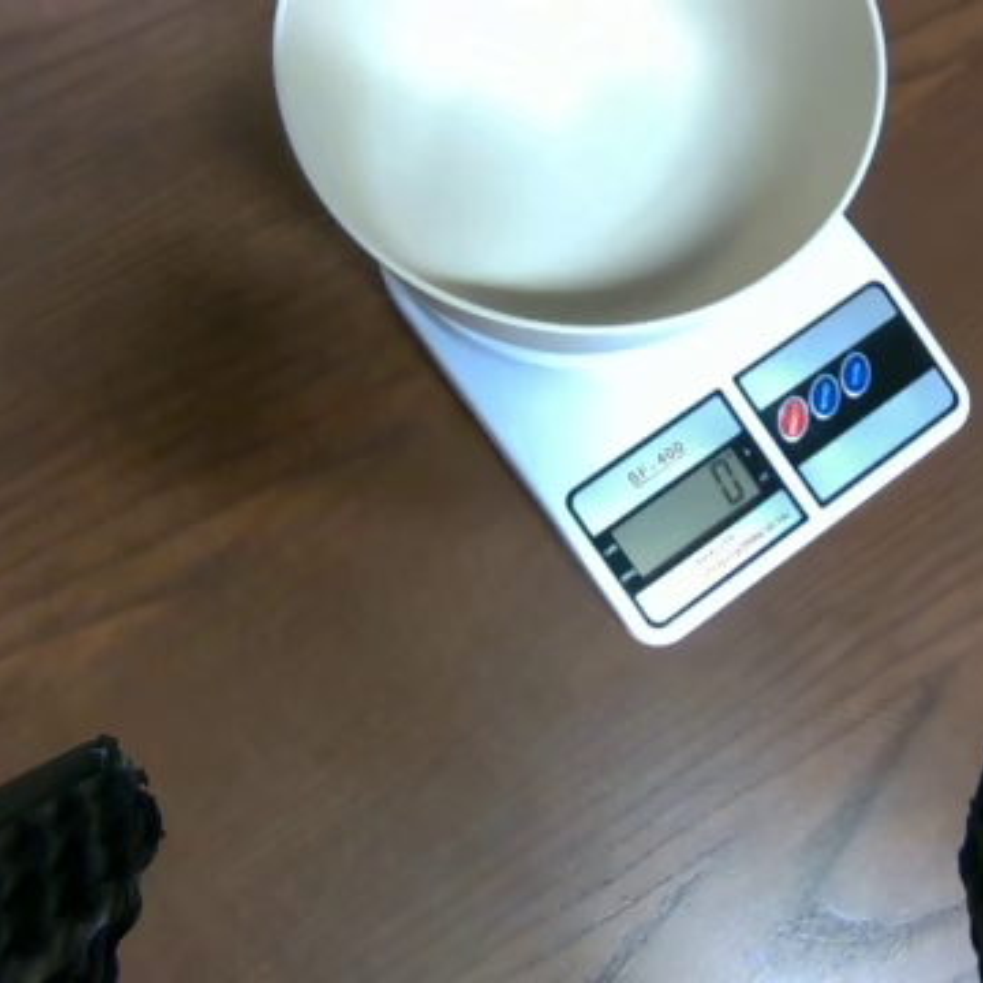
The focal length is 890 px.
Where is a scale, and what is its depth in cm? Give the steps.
Pixel: (697, 446)
Endpoints: (517, 470), (852, 229)
Apparent size = √((852 - 517)² + (470 - 229)²) = 413 px
Actual size ≈ 15.1 cm
Depth = focal length × actual size / apparent size = 890 × 15.1 / 413 = 32.5 cm
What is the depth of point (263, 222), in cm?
33.3
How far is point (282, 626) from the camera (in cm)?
30.6
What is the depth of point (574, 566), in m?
0.315
